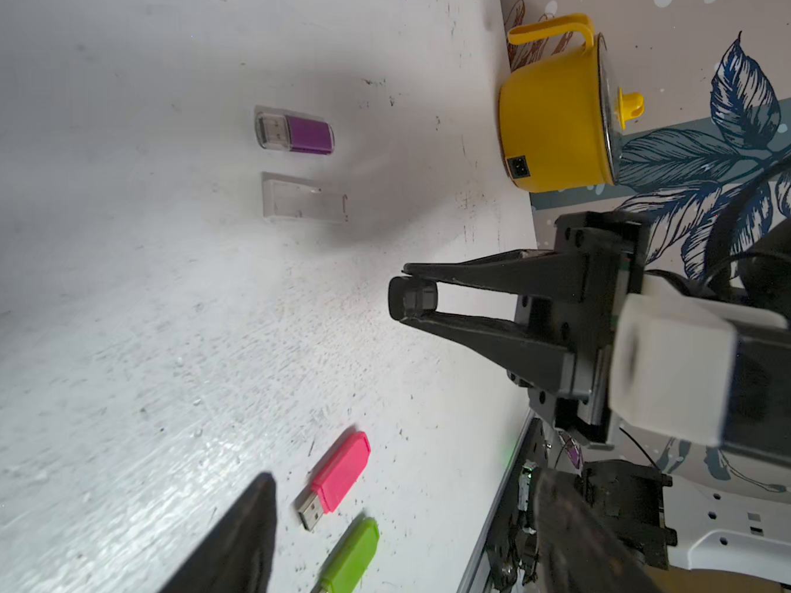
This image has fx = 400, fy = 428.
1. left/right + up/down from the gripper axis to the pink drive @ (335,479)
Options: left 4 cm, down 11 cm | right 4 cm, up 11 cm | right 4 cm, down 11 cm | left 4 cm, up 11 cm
left 4 cm, down 11 cm
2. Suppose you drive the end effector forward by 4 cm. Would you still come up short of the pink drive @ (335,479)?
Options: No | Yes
Yes
